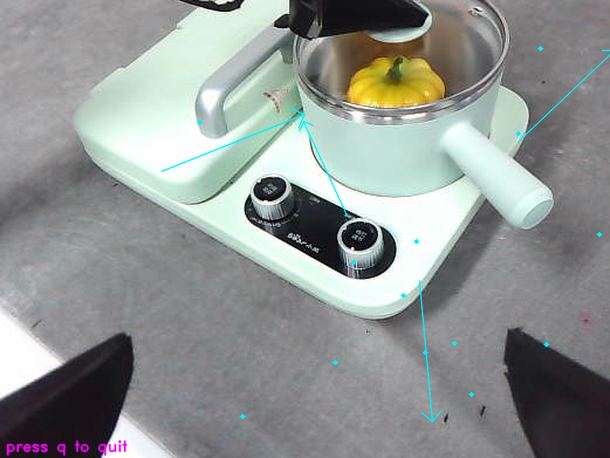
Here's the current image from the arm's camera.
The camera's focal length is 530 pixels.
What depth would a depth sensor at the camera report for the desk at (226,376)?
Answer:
Approx. 408 millimetres
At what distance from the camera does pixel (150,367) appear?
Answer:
Approx. 421 millimetres
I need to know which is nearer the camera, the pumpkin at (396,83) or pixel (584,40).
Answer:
The pumpkin at (396,83)
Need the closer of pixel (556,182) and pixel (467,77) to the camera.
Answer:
Pixel (467,77)
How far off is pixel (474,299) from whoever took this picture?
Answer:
Approx. 416 millimetres
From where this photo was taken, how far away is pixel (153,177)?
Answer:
Approx. 433 millimetres
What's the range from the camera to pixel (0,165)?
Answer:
Approx. 585 millimetres
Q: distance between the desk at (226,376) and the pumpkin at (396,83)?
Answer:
Approx. 265 millimetres
